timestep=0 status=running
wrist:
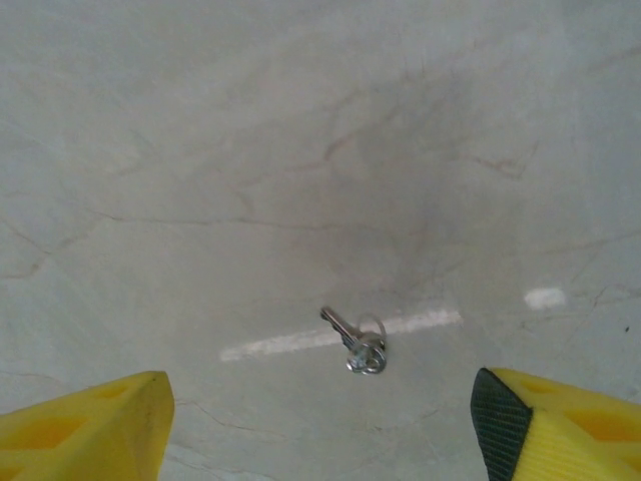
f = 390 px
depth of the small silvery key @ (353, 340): 14.1 centimeters.
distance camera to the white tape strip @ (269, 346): 15.1 centimeters.
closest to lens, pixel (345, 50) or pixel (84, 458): Pixel (84, 458).
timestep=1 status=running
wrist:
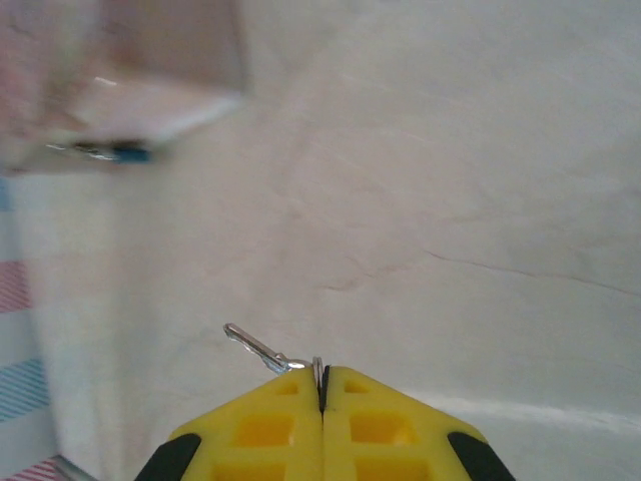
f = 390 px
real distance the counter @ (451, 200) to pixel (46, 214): 56.0 centimeters.
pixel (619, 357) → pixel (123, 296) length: 40.2 centimeters.
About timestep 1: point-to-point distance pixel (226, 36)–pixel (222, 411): 22.1 centimeters.
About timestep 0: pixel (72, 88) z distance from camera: 13.8 centimeters.
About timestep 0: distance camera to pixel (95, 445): 6.4 centimeters.
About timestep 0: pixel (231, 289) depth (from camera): 14.7 centimeters.
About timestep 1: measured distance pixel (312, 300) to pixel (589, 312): 13.5 centimeters.
